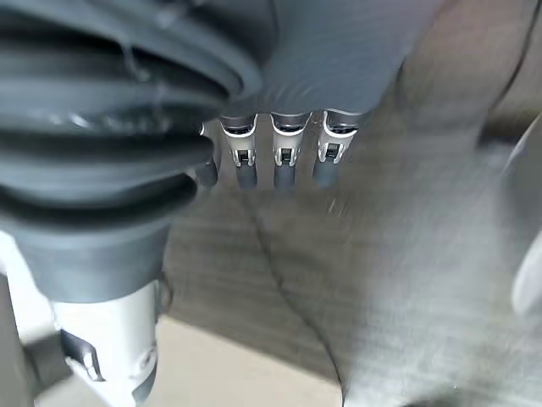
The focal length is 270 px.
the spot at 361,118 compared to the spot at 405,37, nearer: the spot at 405,37
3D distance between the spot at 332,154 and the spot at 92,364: 0.149 meters
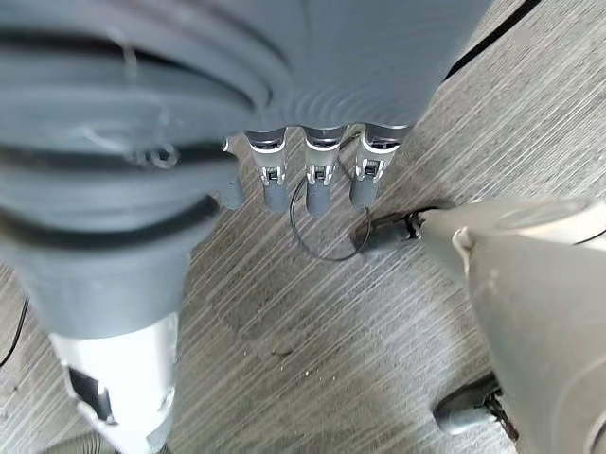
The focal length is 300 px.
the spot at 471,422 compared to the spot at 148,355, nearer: the spot at 148,355
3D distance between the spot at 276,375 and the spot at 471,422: 0.386 meters
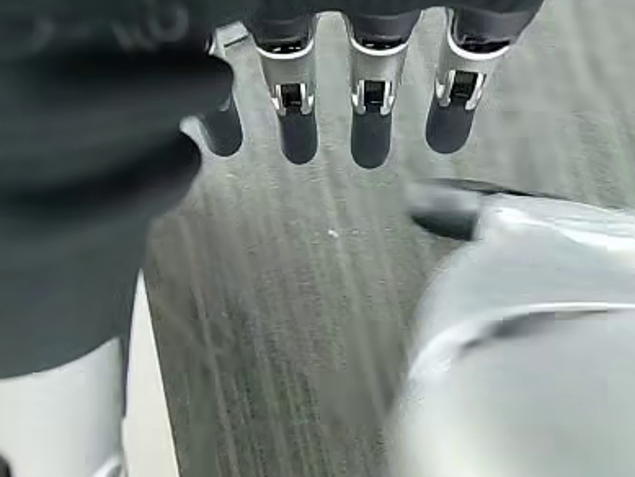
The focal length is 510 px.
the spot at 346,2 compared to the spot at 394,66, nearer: the spot at 346,2
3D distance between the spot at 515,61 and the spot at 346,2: 0.595 meters
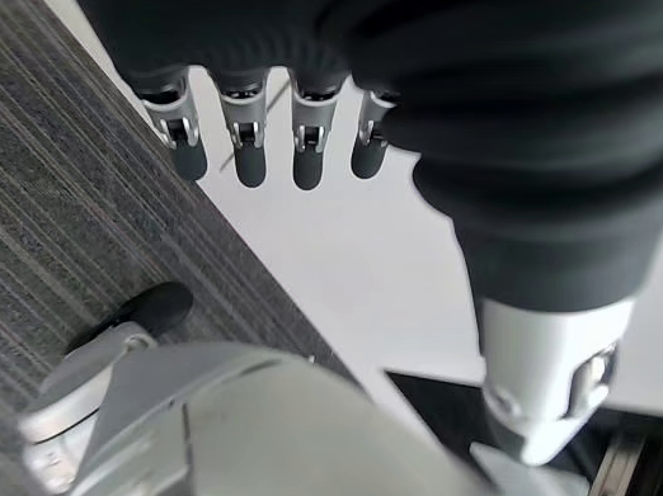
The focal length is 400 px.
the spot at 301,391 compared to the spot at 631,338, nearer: the spot at 301,391
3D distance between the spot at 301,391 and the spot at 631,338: 0.340 meters
